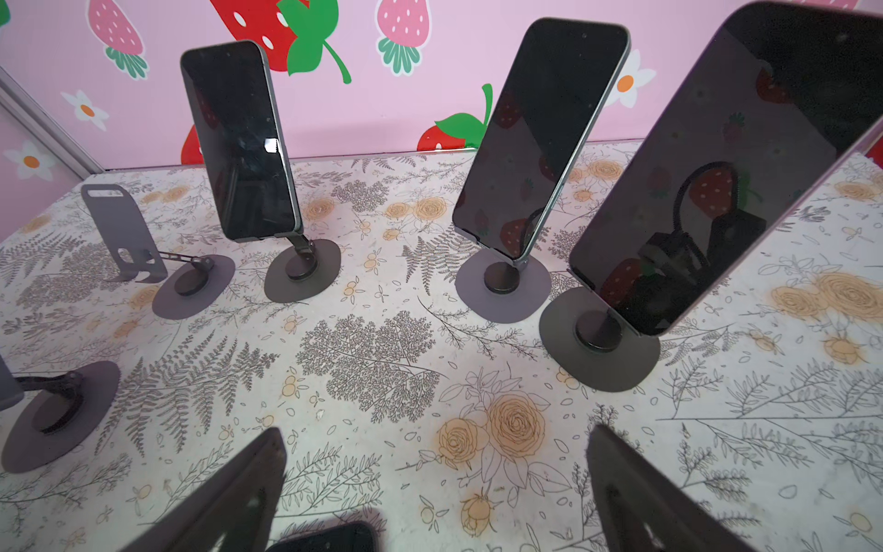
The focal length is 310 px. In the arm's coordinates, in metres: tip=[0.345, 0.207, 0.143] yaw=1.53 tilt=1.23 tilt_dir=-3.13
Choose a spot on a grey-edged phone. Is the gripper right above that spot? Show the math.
Grey-edged phone: pixel (225, 71)
Where the gripper would land: (464, 514)
Gap right in the picture ~ -0.163 m
Gap up in the picture ~ 0.255 m
Picture right, in the arm's axes = (cos(yaw), sin(yaw)) = (cos(1.53), sin(1.53)) = (0.041, 0.999)
Picture up, in the arm's axes = (-sin(yaw), cos(yaw)) = (-0.999, 0.041)
Move = gap right * picture right + gap up * picture up = -0.163 * (0.041, 0.999) + 0.255 * (-0.999, 0.041) = (-0.261, -0.152) m
New position = tip + move = (0.345, 0.207) + (-0.261, -0.152) = (0.084, 0.055) m
Distance to move = sqrt((-0.261)**2 + (-0.152)**2) = 0.302 m
Lined up (within 0.02 m)? 0.302 >= 0.02, so no
